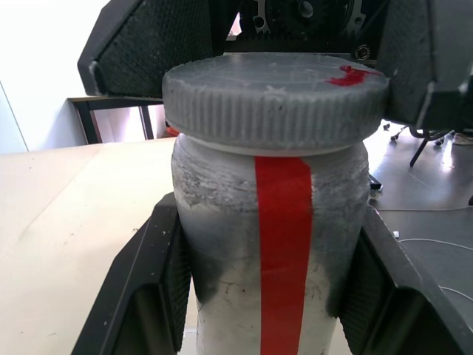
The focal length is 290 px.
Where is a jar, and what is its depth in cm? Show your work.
Position in the image: (270, 251)
Endpoints: (177, 204), (365, 204)
Size in the image = 365 - 177 = 188 px
Real size ~ 4.1 cm
Distance from the camera = focal length * real size / size in the image = 290 * 4.1 / 188 = 6.3 cm
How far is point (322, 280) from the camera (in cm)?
6.5
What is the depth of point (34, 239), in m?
0.332
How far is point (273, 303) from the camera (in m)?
0.066
